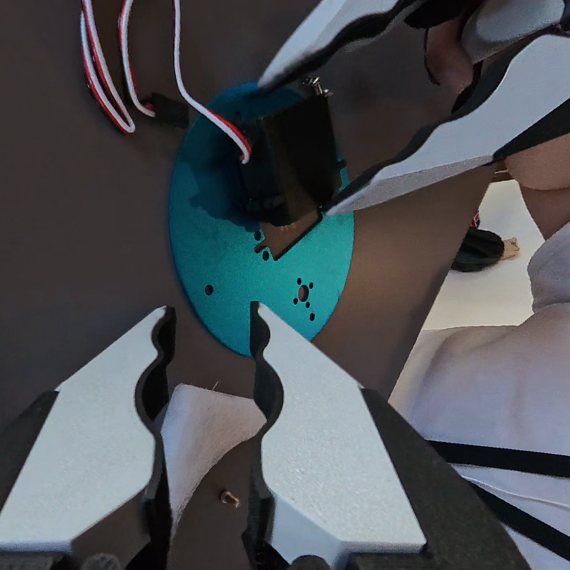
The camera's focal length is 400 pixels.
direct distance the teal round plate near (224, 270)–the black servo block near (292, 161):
2 inches
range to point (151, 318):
5 inches
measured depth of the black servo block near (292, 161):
7 inches
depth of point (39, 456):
3 inches
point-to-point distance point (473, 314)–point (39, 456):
108 inches
